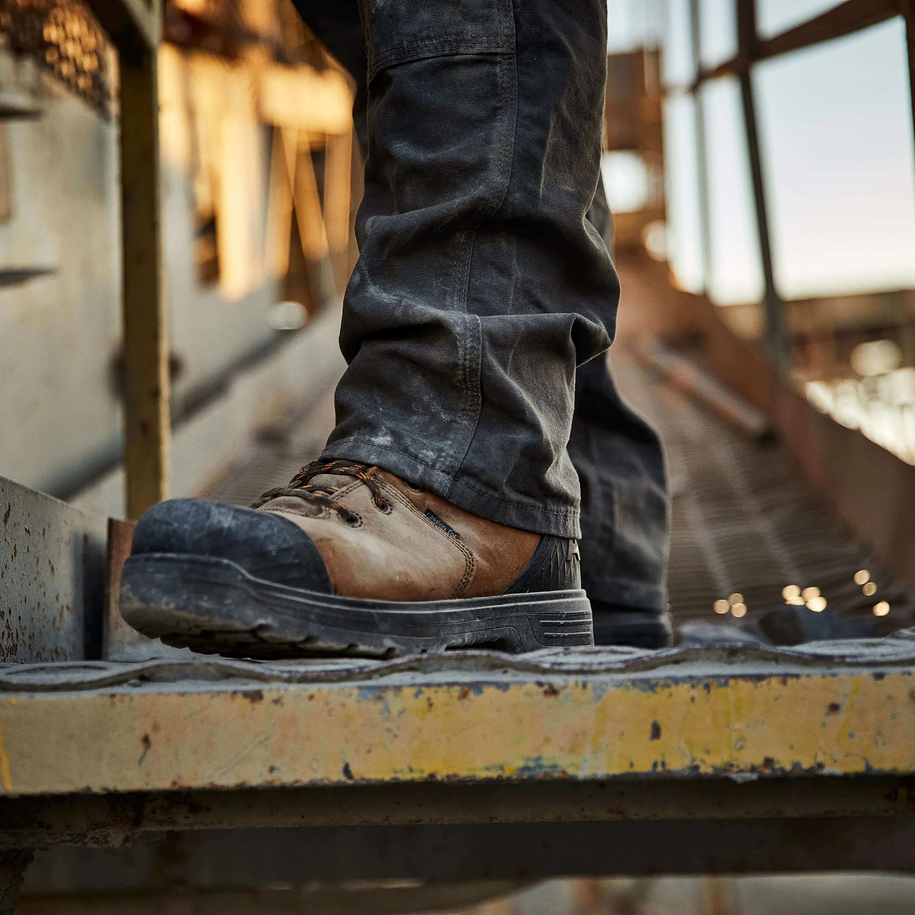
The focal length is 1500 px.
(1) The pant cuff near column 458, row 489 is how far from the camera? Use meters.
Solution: 1.043 m
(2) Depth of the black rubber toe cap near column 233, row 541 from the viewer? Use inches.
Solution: 36.7 in
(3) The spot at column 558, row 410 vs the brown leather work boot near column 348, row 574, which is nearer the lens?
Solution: the brown leather work boot near column 348, row 574
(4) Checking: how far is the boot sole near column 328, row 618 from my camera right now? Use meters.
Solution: 0.947 m
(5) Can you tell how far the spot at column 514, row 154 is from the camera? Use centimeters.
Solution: 107.4 cm
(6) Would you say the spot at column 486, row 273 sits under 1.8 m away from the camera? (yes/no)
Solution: yes
